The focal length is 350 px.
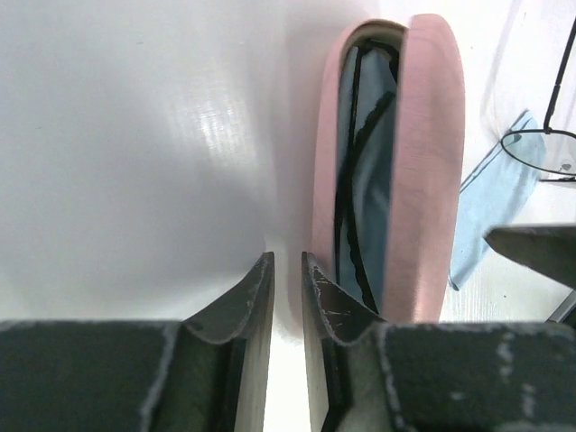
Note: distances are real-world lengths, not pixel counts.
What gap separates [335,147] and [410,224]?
0.143 ft

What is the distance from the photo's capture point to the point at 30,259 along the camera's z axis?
10.2 centimetres

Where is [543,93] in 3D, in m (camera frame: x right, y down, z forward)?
(0.199, -0.096, 0.269)

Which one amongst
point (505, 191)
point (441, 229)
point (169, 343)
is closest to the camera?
point (169, 343)

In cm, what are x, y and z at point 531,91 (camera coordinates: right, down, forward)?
(18.1, -9.3, 25.8)

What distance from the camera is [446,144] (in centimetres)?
12.4

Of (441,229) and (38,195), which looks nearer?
(38,195)

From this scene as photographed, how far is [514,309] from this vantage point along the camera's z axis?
0.327m

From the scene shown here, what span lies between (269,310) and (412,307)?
0.051 m

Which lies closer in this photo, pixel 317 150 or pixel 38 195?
pixel 38 195

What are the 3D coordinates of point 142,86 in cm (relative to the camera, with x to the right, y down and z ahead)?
(-4.6, -4.1, 11.0)

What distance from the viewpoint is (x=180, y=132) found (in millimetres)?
120

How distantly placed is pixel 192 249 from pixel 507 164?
237 mm

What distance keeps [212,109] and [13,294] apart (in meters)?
0.084

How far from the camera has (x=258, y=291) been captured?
99 millimetres

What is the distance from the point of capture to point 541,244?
0.455ft

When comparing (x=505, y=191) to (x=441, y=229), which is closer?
(x=441, y=229)

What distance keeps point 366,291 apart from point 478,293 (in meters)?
0.168

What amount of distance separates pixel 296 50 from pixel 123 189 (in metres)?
0.084

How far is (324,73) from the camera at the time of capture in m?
0.144

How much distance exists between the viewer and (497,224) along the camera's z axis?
0.861 feet

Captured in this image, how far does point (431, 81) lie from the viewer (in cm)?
11.6

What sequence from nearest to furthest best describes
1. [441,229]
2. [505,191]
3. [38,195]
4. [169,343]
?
1. [169,343]
2. [38,195]
3. [441,229]
4. [505,191]
